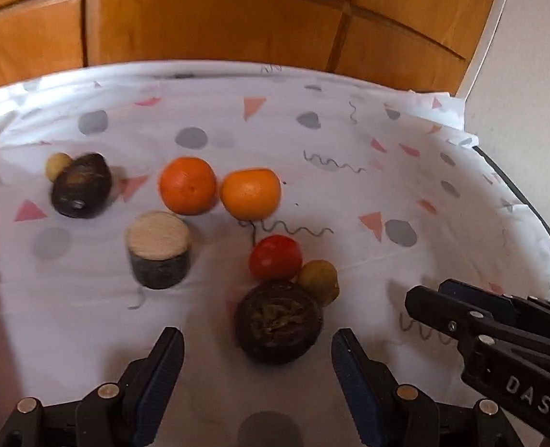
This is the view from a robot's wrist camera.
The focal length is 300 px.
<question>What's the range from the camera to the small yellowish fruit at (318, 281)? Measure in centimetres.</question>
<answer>approximately 15.4 cm</answer>
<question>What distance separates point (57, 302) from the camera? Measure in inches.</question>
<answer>approximately 4.8 in</answer>
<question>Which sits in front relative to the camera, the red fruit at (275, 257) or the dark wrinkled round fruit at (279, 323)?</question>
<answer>the dark wrinkled round fruit</answer>
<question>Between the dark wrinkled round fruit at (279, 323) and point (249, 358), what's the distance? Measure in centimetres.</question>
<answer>approximately 2.5 cm</answer>
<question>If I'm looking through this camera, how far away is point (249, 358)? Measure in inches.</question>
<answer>approximately 5.2 in</answer>
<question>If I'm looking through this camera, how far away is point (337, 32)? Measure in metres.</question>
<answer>approximately 0.417 m</answer>
